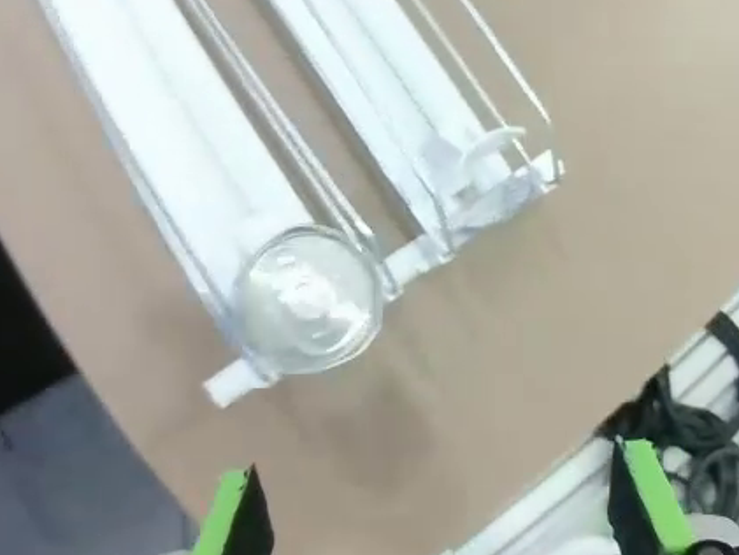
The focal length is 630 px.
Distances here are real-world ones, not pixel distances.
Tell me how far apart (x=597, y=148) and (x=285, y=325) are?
267 millimetres

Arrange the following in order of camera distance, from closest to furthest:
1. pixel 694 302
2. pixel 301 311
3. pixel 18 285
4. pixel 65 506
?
1. pixel 301 311
2. pixel 694 302
3. pixel 18 285
4. pixel 65 506

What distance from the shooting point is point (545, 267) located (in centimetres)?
38.0

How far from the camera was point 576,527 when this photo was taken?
20.38 inches

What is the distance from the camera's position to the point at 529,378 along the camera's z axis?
0.376 meters

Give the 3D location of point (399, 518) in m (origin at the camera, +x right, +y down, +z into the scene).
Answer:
(0.016, 0.144, 0.361)

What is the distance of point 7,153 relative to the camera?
0.339 metres

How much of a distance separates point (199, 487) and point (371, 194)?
197 mm

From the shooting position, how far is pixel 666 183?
0.395 meters

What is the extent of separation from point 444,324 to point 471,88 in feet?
0.480

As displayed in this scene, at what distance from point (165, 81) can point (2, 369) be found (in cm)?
64.9

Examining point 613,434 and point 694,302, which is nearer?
point 694,302

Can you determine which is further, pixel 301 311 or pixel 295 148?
pixel 295 148

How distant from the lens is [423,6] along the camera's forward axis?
378 millimetres

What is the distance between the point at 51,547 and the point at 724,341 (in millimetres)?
1327

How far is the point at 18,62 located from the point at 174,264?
16.8cm

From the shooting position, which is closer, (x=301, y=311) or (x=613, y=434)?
(x=301, y=311)

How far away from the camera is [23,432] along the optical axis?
46.80 inches

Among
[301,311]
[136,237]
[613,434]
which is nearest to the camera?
[301,311]

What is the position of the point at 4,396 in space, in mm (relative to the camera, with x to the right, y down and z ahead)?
(-528, 165, 802)

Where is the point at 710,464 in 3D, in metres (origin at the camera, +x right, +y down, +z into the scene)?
(0.313, 0.173, 0.511)

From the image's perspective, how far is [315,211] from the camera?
1.180 feet

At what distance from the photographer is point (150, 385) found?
0.345m
